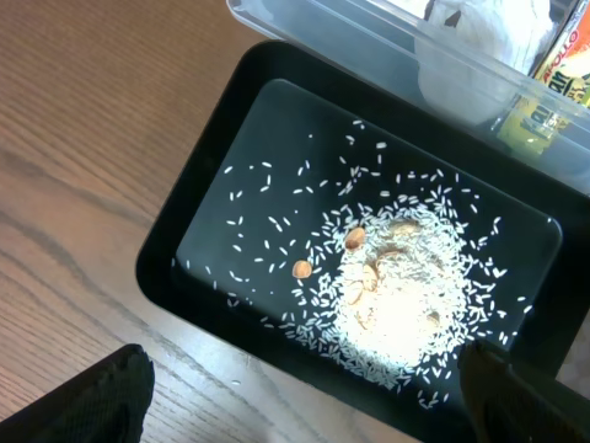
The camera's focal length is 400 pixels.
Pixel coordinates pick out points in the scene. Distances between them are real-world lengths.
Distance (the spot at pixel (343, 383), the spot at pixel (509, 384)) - 0.23 meters.
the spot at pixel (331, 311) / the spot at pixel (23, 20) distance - 0.31 meters.
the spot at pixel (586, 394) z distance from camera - 0.28 meters.
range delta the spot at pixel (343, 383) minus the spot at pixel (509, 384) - 0.21 meters.
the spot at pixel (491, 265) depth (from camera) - 0.29 meters.
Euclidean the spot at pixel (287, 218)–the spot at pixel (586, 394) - 0.25 meters.
